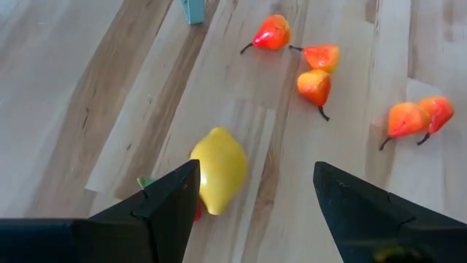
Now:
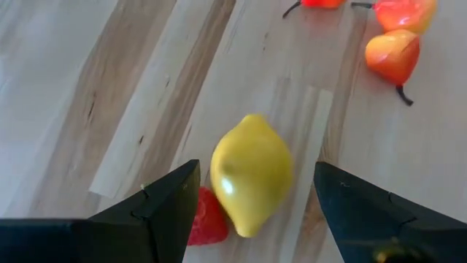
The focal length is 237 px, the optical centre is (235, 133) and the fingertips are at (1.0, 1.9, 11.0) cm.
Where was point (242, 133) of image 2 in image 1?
[212, 141]
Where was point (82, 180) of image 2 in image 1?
[78, 180]
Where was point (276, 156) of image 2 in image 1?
[236, 157]
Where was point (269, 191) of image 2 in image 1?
[231, 183]
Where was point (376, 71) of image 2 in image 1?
[304, 97]
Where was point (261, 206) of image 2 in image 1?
[226, 193]
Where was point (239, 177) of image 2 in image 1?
[211, 173]
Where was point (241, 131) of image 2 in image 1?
[212, 139]
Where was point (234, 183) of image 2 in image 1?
[207, 178]
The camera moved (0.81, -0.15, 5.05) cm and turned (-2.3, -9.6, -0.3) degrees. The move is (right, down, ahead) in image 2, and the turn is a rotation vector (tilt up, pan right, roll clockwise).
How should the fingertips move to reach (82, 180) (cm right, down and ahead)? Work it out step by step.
Match in image 1: (78, 180)
Lens distortion: small
Without the rotation = (78, 180) rotated by (2.3, 9.6, 0.3) degrees = (130, 166)
Shift in x = 130 - 82 = 48 px
Pixels from centre = 130 - 235 = -105 px
Depth = (focal length * move right - pixels from centre * move ahead) / shift = (237 * 0.81 - (-105) * 5.05) / 48 = (191.97 - (-530.25)) / 48 = 722.22 / 48 = 15.0 cm
Right of the camera = (x - centre x) * depth / focal length = (82 - 235) * 15.0 / 237 = -9.7 cm
Down from the camera = (y - centre y) * depth / focal length = (180 - 133) * 15.0 / 237 = 3.0 cm
From the fingertips = (right, down, depth) - fingertips = (-9.7, 3.0, 15.0) - (1.0, 1.9, 11.0) = (-10.7, 1.1, 4.0) cm
Between the fingers? no
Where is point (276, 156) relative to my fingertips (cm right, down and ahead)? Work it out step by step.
Match in image 1: (236, 157)
Lens distortion: small
Without the rotation = (236, 157) rotated by (2.3, 9.6, 0.3) degrees = (276, 148)
Shift in y = 148 - 156 = -8 px, too small to triangulate
Depth ~ 11.5 cm
Right of the camera = (x - centre x) * depth / focal length = (276 - 235) * 11.5 / 237 = 2.0 cm
Down from the camera = (y - centre y) * depth / focal length = (156 - 133) * 11.5 / 237 = 1.1 cm
From the fingertips = (right, down, depth) - fingertips = (2.0, 1.1, 11.5) - (1.0, 1.9, 11.0) = (1.0, -0.8, 0.5) cm
Between the fingers? maybe
